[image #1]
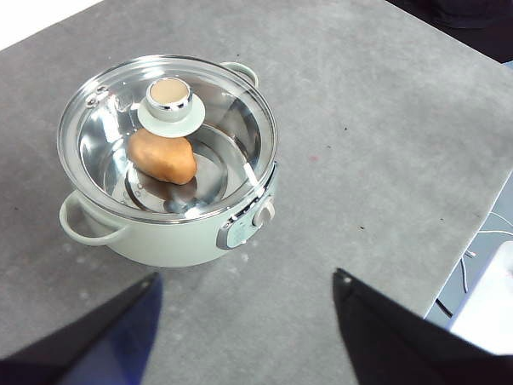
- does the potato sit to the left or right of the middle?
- Left
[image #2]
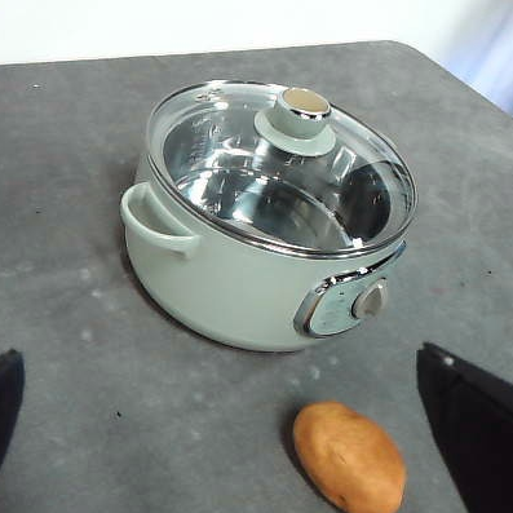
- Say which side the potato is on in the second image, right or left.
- Right
